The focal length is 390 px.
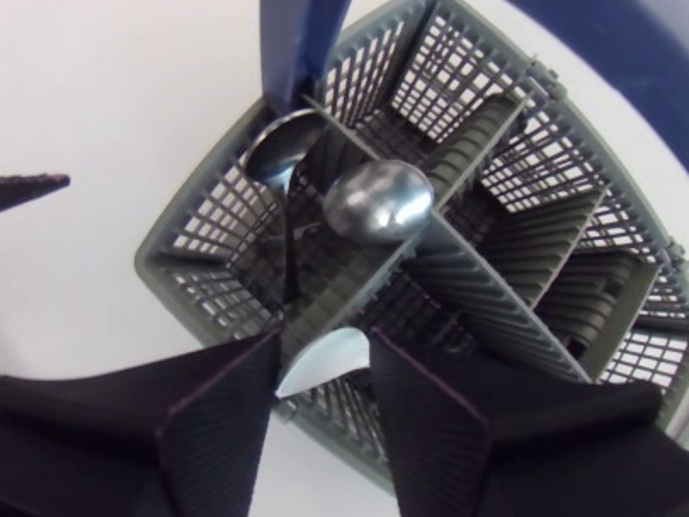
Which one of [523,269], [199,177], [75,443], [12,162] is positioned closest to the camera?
[75,443]

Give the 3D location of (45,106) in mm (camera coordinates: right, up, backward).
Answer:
(-226, 113, -211)

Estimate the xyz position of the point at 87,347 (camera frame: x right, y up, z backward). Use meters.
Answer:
(-0.170, -0.062, -0.212)

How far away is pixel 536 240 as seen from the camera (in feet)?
0.52

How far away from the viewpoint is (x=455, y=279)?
0.15 metres

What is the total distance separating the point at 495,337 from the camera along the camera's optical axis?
168 millimetres

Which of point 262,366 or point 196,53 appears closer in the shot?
point 262,366

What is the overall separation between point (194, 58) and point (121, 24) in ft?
0.26

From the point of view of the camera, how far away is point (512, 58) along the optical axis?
12.2 centimetres

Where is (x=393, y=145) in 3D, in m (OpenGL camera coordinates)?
(0.030, 0.067, -0.222)

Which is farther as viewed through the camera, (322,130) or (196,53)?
(196,53)

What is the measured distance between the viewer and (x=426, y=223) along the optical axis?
119mm

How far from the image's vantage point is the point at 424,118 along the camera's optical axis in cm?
21.0

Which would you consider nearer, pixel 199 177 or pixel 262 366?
pixel 262 366

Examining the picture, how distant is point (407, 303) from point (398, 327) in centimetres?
1.4

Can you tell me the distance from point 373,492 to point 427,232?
7.78 inches

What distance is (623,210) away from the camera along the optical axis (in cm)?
13.4

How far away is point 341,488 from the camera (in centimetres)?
22.7

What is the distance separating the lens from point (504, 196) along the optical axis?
0.21m

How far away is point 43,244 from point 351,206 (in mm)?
232

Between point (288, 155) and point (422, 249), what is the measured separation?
62mm

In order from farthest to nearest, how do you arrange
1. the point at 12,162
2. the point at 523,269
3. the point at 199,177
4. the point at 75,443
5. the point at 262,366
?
the point at 12,162, the point at 523,269, the point at 199,177, the point at 262,366, the point at 75,443

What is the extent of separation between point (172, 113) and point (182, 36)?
6.2 centimetres
